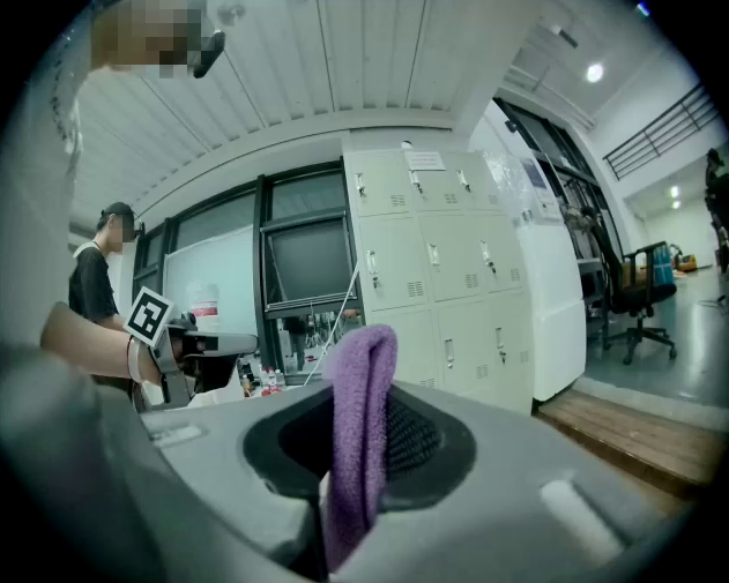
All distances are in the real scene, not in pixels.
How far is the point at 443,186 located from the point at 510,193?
1.697 ft

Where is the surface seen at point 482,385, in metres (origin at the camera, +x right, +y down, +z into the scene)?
(0.594, 0.473, 0.722)

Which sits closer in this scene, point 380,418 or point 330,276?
point 380,418

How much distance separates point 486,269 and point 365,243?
0.631 metres

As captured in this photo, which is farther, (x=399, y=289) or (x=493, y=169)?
(x=493, y=169)

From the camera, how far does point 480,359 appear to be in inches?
28.99

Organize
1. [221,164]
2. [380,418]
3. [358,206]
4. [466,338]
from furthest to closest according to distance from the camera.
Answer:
1. [221,164]
2. [358,206]
3. [466,338]
4. [380,418]

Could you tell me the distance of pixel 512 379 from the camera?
0.718m

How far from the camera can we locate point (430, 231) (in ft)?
2.642

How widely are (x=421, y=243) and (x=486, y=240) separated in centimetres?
38.1

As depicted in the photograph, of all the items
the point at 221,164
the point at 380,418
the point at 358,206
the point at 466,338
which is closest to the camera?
the point at 380,418

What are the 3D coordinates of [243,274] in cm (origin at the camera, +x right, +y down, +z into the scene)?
(-126.6, -18.0, 160.5)

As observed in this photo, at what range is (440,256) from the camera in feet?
2.596

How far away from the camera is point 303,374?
1.623 meters

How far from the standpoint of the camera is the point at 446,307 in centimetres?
76.6

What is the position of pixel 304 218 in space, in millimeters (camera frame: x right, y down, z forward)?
(-578, -701, 1559)

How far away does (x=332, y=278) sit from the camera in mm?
1575

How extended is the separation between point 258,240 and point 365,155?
4.214ft

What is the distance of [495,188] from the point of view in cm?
83.6

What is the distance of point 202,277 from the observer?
162.7 centimetres

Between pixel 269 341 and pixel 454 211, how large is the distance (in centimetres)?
177.5

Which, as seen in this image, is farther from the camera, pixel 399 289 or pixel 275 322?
pixel 275 322

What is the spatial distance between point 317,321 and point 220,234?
159.3 centimetres
